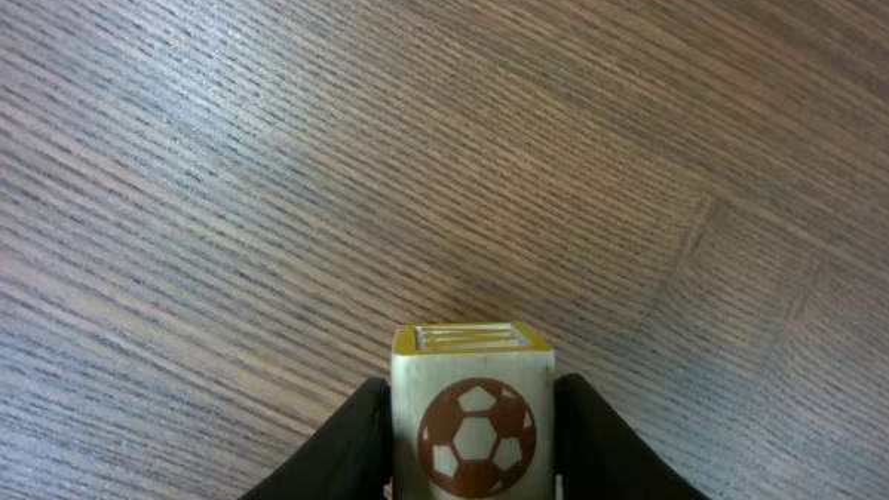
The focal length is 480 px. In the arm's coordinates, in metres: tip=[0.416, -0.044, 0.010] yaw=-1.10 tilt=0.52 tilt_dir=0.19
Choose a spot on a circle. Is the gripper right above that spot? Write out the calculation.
Circle: pixel (477, 442)
Where the gripper would land: (471, 404)
Offset right in the image ≈ -0.002 m
Offset up in the image ≈ 0.000 m
Image right, in the arm's axes = (cos(yaw), sin(yaw)) = (cos(-1.10), sin(-1.10)) = (0.454, -0.891)
Image up, in the arm's axes = (-sin(yaw), cos(yaw)) = (0.891, 0.454)
Move = offset right · image right + offset up · image up = -0.002 · (0.454, -0.891) + 0.000 · (0.891, 0.454) = (-0.001, 0.002) m
New position = tip + move = (0.416, -0.044) + (-0.001, 0.002) = (0.415, -0.042) m
Length of the move = √((-0.001)² + 0.002²) = 0.002 m
Lined up (within 0.02 m)? 0.002 < 0.02, so yes
